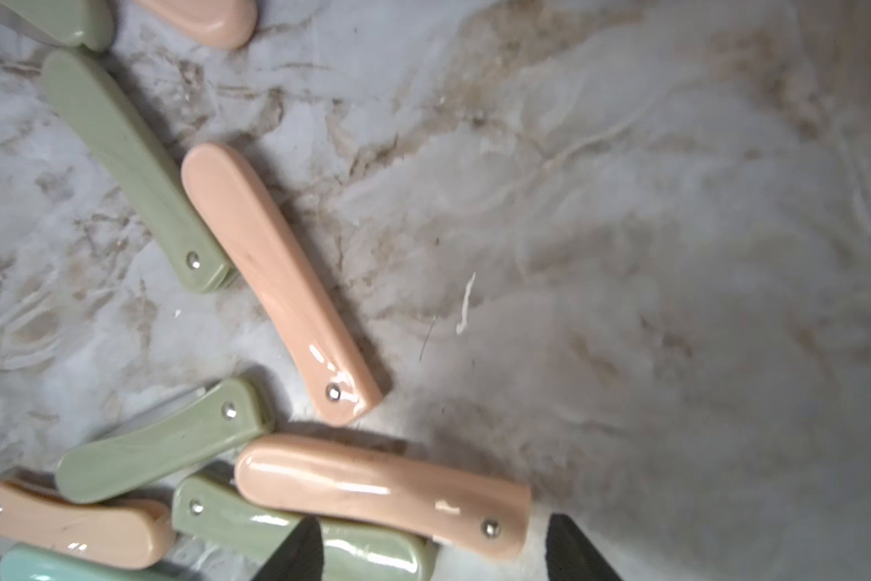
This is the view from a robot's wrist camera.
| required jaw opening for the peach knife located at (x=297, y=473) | 2.1 cm |
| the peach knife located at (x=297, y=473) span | 9.6 cm |
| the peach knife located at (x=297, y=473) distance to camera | 12.3 cm |
